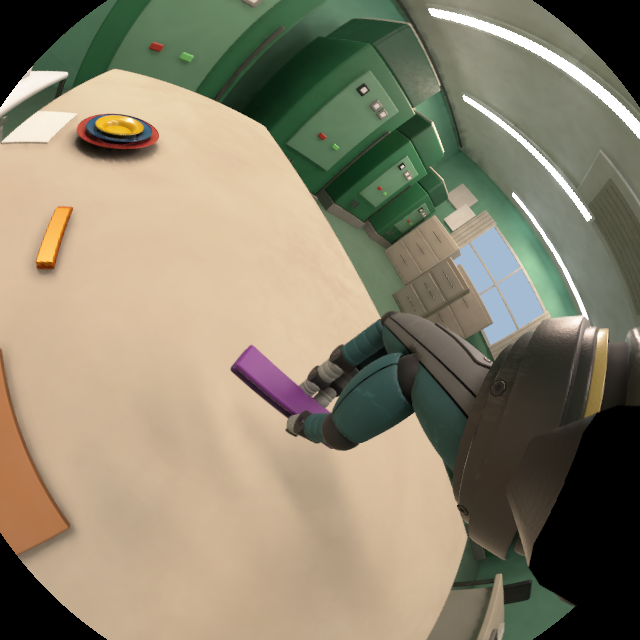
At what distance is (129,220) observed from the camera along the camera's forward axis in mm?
191

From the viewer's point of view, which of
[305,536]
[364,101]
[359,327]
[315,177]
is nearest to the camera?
[305,536]

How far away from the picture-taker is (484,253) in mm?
4215

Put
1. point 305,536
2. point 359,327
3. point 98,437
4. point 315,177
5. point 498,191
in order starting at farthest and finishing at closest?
point 498,191, point 315,177, point 359,327, point 305,536, point 98,437

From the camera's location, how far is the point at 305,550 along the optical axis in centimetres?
15.2

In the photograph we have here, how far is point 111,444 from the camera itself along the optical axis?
10.3cm

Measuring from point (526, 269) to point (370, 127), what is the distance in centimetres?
452.3

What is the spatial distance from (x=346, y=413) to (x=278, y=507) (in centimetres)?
17.6

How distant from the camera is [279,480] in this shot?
18.7 cm

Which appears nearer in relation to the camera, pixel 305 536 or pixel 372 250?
pixel 305 536

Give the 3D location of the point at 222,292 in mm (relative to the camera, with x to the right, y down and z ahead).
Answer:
(-115, -33, 256)

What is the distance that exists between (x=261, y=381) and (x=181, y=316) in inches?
5.31

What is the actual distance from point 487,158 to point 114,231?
6.082m

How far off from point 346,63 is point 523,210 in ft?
15.794

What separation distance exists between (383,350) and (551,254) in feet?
19.542

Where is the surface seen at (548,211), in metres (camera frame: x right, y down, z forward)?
(4.081, -1.938, 2.342)

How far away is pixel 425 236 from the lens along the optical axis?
4.171 metres

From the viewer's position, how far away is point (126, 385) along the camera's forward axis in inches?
5.29

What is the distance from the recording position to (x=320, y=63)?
4.082 feet

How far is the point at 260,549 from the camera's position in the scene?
129mm

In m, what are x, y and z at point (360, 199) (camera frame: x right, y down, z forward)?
(0.652, -1.941, 3.347)

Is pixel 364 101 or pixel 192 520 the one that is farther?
pixel 364 101
